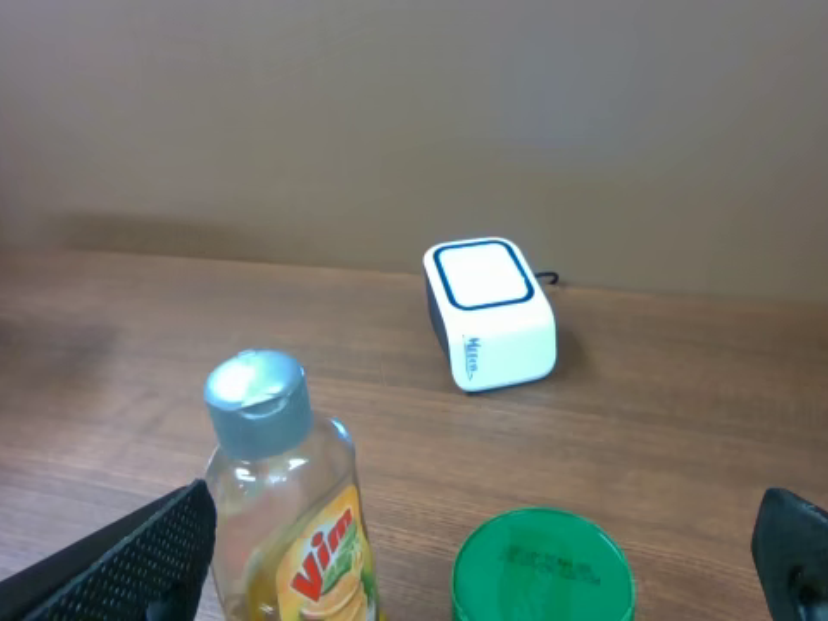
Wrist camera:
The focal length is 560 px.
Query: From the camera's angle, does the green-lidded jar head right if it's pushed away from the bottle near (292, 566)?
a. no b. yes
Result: b
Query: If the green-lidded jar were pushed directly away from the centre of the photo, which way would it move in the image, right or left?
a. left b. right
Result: b
